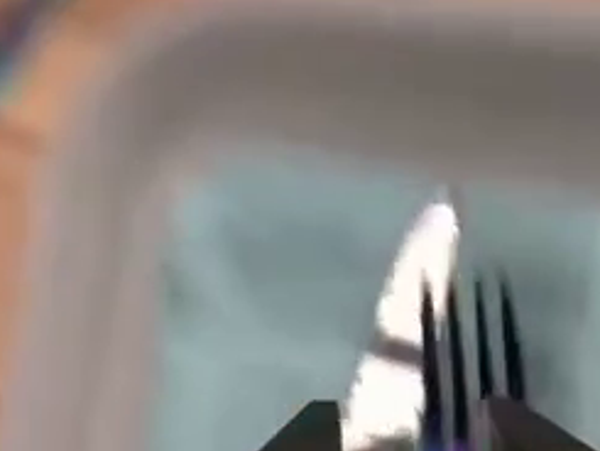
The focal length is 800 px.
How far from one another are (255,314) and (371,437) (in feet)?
0.145

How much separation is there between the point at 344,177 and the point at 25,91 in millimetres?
125

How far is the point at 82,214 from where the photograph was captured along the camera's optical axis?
23.2cm

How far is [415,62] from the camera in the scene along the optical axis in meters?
0.189

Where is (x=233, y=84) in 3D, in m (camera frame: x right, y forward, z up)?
(-0.017, 0.217, 0.037)

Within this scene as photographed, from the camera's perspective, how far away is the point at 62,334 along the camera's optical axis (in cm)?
23.2

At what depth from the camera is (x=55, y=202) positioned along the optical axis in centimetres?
23.0

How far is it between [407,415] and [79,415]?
0.103m

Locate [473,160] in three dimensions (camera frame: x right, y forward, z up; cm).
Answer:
(4.1, 18.8, 1.5)

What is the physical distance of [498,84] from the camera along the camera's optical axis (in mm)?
183

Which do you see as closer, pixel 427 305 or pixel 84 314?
pixel 427 305

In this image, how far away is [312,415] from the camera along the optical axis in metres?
0.095

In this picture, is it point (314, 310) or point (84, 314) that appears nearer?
point (314, 310)

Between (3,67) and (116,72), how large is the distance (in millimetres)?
73

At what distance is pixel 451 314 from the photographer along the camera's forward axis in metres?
0.184

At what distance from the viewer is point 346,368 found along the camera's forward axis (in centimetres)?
19.5

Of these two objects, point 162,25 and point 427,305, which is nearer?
point 427,305

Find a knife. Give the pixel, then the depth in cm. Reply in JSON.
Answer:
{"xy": [395, 329], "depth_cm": 19.0}
